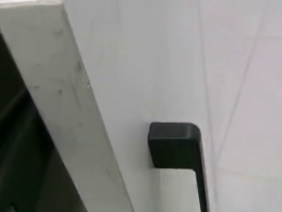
(1) Please compute the straight-line distance between the spot at pixel <117, 188> and the black handle at <177, 146>.
Solution: 0.038 m
(2) Which of the spot at pixel <101, 204> or the black handle at <177, 146> is the shorter distance from the camera?
Solution: the spot at pixel <101, 204>
(3) How far from the camera would you say the spot at pixel <123, 182> is?
Solution: 0.103 m
(4) So how far away from us is the spot at pixel <117, 188> in this picture?
Solution: 0.105 m
(5) Can you measure the spot at pixel <166, 160> to the spot at pixel <101, 204>?
Solution: 0.036 m
(6) How far into the scene is the spot at pixel <166, 160>, counting from the camera?
Solution: 0.137 m
